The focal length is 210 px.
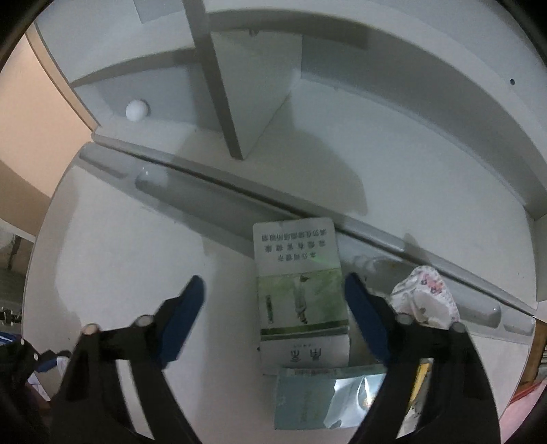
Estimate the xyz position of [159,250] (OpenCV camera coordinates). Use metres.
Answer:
(-0.091, 0.021, 0.148)

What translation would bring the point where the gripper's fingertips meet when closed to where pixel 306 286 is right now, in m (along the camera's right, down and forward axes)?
(0.018, 0.001, -0.006)

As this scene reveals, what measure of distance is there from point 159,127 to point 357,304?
246 millimetres

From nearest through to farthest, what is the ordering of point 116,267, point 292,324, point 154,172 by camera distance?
1. point 292,324
2. point 116,267
3. point 154,172

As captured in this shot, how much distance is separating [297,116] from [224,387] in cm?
24.2

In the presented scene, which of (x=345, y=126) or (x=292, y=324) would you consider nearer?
(x=292, y=324)

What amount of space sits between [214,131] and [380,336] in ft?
0.662

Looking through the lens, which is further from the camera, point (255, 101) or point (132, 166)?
point (132, 166)

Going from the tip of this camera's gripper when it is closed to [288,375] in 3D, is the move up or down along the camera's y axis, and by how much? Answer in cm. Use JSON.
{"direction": "down", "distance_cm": 5.2}

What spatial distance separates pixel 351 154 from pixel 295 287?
12.3 centimetres

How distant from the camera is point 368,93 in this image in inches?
7.58

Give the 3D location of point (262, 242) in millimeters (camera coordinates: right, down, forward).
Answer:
(-7, 12, 135)

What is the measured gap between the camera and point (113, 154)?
0.615 feet

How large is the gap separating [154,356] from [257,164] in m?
0.153

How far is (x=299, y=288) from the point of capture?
0.123m

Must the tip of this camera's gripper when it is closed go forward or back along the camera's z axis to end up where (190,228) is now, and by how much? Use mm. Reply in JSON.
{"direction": "forward", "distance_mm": 24}

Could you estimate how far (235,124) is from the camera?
13.5cm

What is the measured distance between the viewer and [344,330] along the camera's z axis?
112 mm

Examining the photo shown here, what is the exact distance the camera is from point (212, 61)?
0.087 m

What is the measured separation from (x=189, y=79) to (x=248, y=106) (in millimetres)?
52

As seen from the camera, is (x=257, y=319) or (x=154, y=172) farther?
(x=154, y=172)

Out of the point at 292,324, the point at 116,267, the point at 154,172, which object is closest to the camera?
the point at 292,324

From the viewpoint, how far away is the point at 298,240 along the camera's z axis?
0.134 meters

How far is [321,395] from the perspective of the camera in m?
0.093

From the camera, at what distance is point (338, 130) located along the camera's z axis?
7.11 inches

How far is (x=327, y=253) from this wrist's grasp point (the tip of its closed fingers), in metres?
0.037

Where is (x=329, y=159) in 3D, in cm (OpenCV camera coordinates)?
(4.7, -5.5, 16.9)
